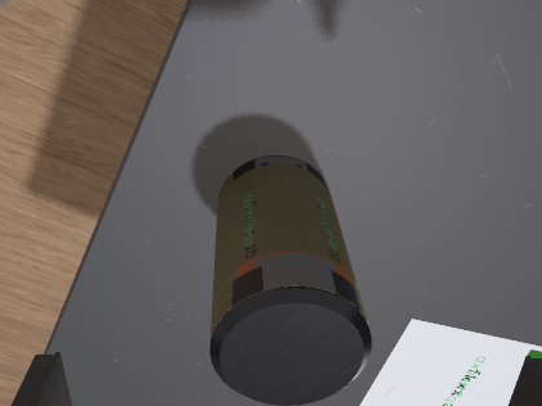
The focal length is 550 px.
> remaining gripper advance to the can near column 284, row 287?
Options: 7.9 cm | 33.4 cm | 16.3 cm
7.9 cm
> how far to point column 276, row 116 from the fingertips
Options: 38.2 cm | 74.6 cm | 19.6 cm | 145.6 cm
19.6 cm
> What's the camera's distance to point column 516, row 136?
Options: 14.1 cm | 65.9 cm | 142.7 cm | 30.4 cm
30.4 cm
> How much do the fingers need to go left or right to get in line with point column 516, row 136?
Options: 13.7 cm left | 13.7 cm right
13.7 cm right
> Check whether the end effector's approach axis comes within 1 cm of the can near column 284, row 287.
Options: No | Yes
No
